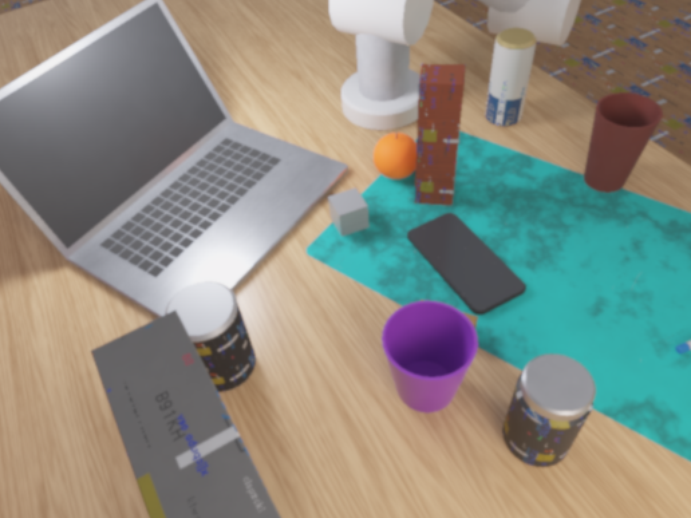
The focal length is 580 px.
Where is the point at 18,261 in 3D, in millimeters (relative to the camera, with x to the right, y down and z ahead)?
(-453, 4, 783)

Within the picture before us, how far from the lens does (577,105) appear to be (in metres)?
0.922

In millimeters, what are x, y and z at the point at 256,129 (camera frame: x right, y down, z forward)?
(-146, -210, 942)

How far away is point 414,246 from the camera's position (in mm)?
750

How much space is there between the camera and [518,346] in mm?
648

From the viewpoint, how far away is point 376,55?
0.849 metres

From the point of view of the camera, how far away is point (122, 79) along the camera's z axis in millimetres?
805

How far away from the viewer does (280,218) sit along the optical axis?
78.6 cm

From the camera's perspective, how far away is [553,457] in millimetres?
536

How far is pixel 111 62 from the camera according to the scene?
79.3cm

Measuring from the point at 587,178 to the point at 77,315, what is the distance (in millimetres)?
688

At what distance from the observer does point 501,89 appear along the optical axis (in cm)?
84.9

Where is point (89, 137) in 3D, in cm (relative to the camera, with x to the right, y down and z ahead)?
(-34.8, -16.5, 77.6)

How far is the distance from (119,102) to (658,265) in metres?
0.727
